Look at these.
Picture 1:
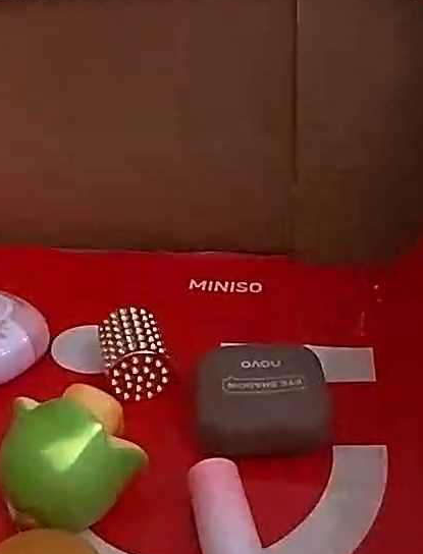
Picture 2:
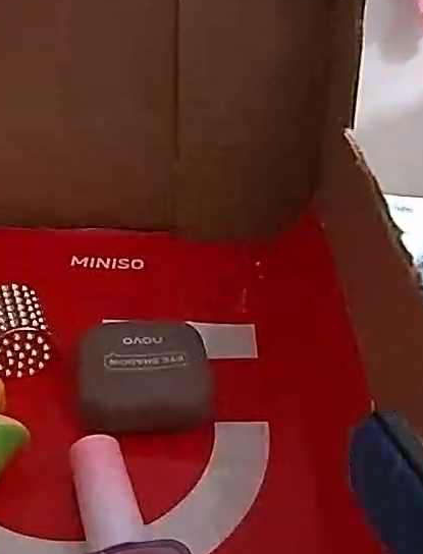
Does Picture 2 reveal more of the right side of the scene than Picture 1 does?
yes
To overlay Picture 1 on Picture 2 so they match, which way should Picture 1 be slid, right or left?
left
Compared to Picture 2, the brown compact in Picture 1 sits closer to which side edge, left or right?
right
